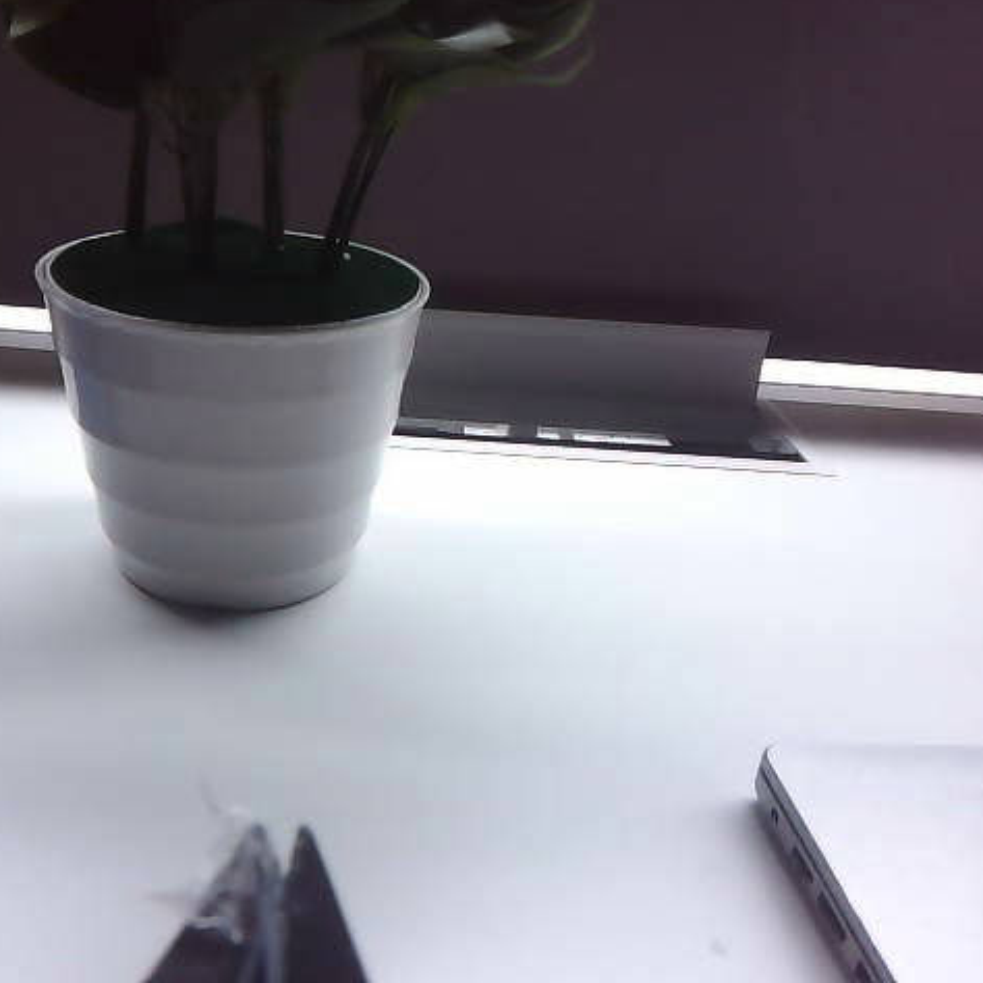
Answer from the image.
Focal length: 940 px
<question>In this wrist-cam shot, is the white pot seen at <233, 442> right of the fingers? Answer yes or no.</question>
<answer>no</answer>
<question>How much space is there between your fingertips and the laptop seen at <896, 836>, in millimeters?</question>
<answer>approx 263 millimeters</answer>
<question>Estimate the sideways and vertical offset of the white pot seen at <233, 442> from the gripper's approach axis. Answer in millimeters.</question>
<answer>To center the white pot seen at <233, 442> on the tool axis, the gripper moves 43 millimeters to the left and 75 millimeters down.</answer>
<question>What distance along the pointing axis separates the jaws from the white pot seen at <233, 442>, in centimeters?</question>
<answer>The white pot seen at <233, 442> is 24.9 centimeters ahead.</answer>
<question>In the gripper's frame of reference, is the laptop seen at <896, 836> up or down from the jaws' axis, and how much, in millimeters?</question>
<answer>For the arm to point straight at the laptop seen at <896, 836>, its up/down shift in the gripper's own frame is 151 millimeters down.</answer>
